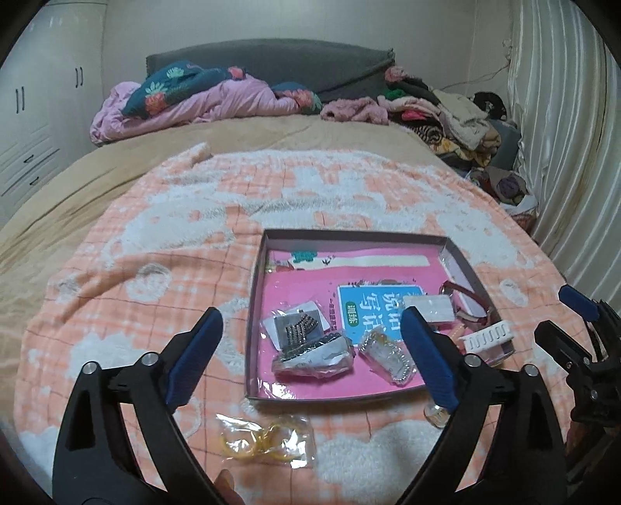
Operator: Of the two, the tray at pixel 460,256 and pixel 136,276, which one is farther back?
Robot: The tray at pixel 460,256.
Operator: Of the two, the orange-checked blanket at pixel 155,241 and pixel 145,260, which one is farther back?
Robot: The orange-checked blanket at pixel 155,241.
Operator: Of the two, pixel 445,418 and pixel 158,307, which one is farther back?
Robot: Pixel 158,307.
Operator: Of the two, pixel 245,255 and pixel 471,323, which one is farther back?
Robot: Pixel 245,255.
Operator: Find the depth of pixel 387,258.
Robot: 35.0 cm.
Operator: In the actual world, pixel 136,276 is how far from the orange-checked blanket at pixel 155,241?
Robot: 8.6 cm.
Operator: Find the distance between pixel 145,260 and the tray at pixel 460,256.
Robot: 47.1 cm.
